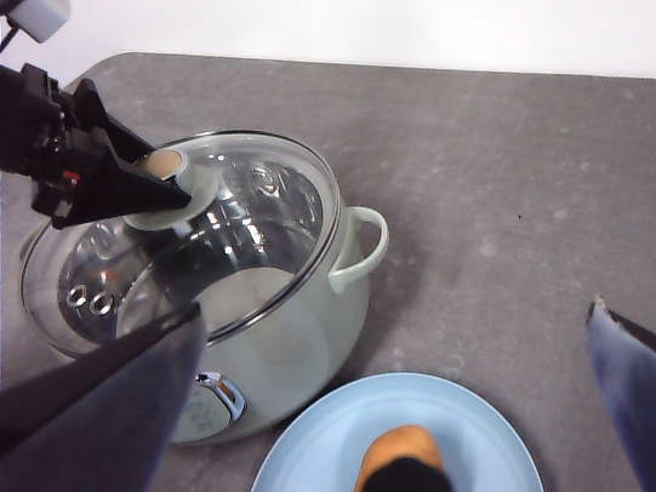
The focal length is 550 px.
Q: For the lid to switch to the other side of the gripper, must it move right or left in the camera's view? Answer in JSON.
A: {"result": "right"}
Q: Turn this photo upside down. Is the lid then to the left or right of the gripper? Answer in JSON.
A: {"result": "right"}
